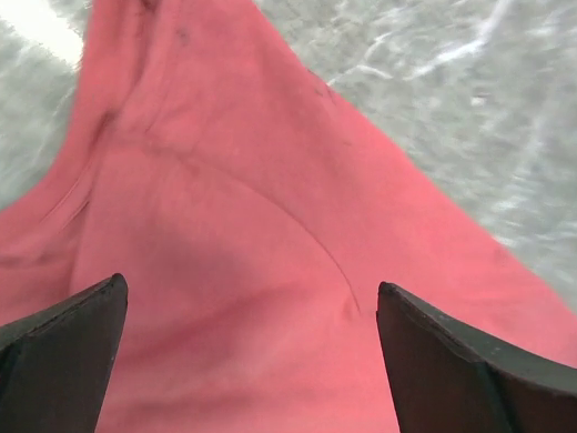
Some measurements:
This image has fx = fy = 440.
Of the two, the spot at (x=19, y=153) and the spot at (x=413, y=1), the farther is the spot at (x=413, y=1).
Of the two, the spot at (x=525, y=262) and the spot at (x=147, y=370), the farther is the spot at (x=525, y=262).
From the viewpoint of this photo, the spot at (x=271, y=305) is 30.7 centimetres away.
